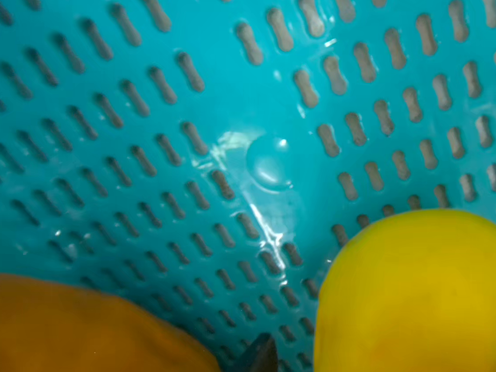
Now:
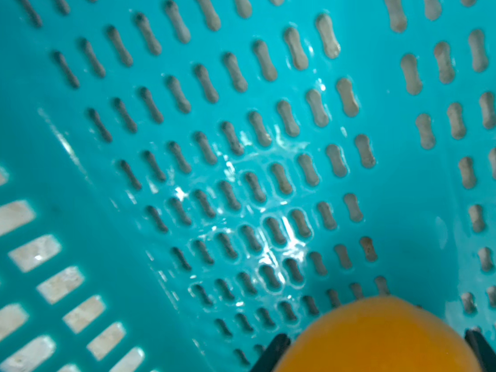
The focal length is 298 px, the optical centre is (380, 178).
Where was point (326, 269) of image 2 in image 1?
[186, 212]
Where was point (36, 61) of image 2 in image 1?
out of view
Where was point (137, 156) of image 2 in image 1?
out of view
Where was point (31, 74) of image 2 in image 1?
out of view
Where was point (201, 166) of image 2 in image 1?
[16, 102]
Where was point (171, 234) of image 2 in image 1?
[4, 184]
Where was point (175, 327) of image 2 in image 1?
hidden
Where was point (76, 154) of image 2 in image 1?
out of view
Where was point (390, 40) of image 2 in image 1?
out of view
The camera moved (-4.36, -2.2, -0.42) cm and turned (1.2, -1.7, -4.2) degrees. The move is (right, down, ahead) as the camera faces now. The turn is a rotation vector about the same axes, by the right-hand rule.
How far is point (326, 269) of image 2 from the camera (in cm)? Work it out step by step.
Same point in image 1: (186, 212)
Lens distortion: small, but non-square pixels can throw off triangulation
Estimated depth ≈ 10.6 cm
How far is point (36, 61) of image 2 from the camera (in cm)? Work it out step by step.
Same point in image 1: out of view, so can't triangulate
Estimated depth ≈ 8.1 cm
